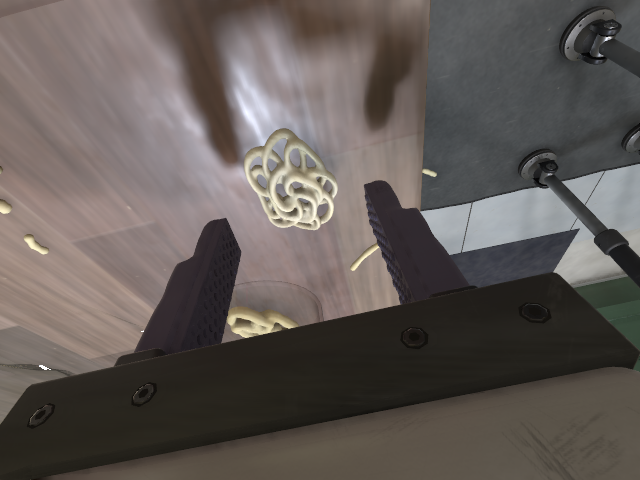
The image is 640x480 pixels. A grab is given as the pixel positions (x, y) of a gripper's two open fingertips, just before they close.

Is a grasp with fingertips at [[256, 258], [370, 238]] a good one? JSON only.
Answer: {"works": false, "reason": "misses"}

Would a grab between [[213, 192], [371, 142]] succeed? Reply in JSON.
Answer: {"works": true}

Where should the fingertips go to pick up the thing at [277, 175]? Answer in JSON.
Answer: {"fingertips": [[239, 199], [355, 171]]}

